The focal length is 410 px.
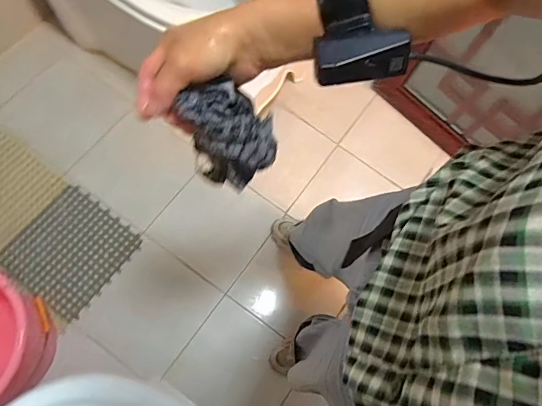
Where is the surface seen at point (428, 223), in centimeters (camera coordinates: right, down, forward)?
(11.4, 1.5, 29.2)

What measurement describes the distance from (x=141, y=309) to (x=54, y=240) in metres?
0.289

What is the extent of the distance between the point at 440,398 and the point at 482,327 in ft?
0.128

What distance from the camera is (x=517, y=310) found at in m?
0.163

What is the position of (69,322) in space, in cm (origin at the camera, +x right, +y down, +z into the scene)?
(-50.0, 29.8, 104.8)

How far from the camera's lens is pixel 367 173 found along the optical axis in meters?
1.224

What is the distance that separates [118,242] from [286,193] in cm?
48.5

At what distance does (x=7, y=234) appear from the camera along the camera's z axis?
1.081m

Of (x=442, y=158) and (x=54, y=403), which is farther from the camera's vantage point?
(x=442, y=158)

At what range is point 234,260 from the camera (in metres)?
1.170

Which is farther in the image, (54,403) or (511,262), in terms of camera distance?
(54,403)

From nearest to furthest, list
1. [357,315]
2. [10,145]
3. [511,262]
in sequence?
1. [511,262]
2. [357,315]
3. [10,145]

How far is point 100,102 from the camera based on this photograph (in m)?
1.180

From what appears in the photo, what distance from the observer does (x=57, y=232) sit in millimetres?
1105

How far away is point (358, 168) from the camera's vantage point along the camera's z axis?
122.6 centimetres

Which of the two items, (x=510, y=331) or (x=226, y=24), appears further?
(x=226, y=24)

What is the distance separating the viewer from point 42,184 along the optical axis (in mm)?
1114

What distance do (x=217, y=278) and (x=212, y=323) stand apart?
0.392 ft

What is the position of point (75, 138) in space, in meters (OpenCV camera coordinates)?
(-0.527, -0.174, 1.136)

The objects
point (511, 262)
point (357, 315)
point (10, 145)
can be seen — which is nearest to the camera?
point (511, 262)

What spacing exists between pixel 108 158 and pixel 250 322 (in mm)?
583

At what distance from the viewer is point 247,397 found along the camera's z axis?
3.329ft

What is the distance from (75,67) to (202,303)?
0.735 m
